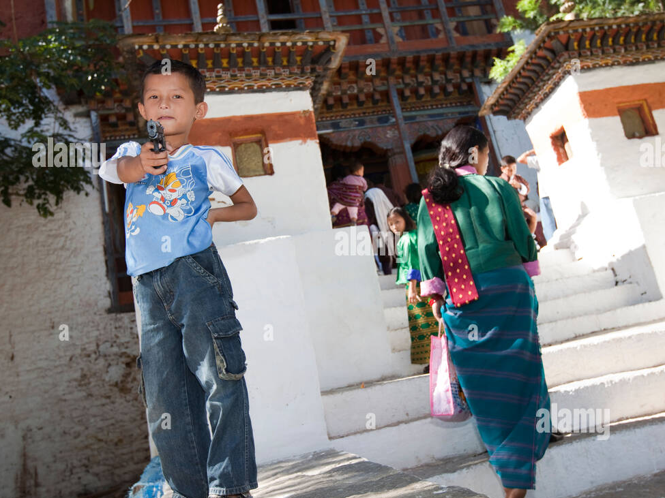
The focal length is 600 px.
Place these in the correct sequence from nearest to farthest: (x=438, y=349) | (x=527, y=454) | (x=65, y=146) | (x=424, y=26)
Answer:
(x=527, y=454), (x=438, y=349), (x=65, y=146), (x=424, y=26)

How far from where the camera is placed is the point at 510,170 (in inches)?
302

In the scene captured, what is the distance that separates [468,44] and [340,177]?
175 inches

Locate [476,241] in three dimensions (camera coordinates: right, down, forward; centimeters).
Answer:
(70, -4, 289)

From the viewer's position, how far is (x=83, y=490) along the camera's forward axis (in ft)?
26.8

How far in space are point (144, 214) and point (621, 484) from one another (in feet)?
8.41

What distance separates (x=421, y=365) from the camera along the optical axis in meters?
4.62

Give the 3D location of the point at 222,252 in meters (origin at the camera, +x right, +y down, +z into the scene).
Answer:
(-0.67, 0.02, 3.75)

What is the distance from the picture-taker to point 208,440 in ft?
7.18

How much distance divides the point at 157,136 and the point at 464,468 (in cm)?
212

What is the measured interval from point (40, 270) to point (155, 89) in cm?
770

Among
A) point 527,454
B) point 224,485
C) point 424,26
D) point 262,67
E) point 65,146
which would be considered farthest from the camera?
point 424,26

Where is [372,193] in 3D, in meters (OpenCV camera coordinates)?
(0.57, -0.77, 8.44)

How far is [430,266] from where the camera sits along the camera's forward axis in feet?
9.76

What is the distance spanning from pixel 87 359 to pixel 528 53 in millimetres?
7090

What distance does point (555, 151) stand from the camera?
7.06 meters

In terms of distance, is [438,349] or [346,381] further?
[346,381]

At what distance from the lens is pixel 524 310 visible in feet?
9.10

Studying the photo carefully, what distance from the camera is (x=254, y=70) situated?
20.1 ft

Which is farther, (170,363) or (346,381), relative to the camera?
(346,381)

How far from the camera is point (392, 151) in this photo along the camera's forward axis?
10834 millimetres

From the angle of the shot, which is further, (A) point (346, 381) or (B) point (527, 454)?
(A) point (346, 381)

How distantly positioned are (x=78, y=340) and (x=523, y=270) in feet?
24.8
